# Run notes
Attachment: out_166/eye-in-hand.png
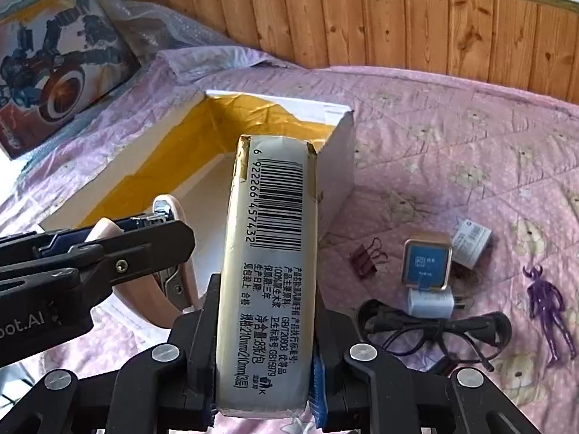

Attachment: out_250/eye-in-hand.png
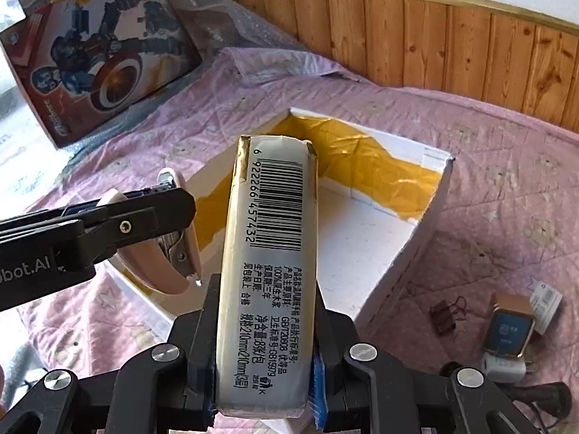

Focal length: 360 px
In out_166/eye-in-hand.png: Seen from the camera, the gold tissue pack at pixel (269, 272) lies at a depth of 8.8cm.
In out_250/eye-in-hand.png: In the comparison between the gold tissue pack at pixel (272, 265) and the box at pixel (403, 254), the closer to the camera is the gold tissue pack.
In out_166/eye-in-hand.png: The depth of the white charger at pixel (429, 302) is 29.6cm.
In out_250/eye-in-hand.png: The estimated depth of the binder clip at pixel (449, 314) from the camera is 31.4cm.
